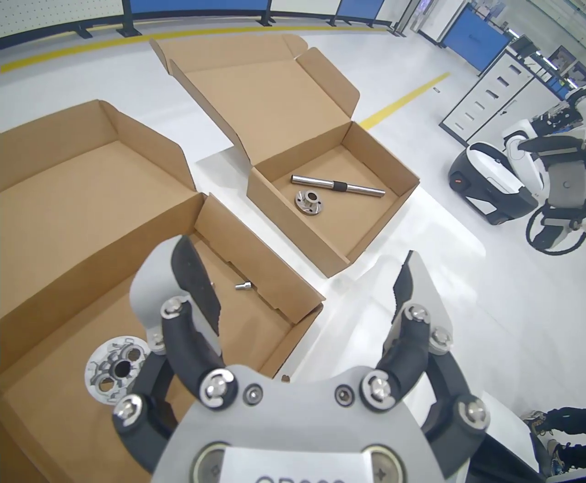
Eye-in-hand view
Q1. Identify whichever of the point at (398, 37) and the point at (398, 133) lies farther from the camera.
A1. The point at (398, 37).

Q2. Identify whichever of the point at (246, 249) and the point at (415, 49) lies farther from the camera.
A2. The point at (415, 49).

Q3. Identify whichever of the point at (413, 177) and the point at (431, 327) lies farther from the camera.
A3. The point at (413, 177).

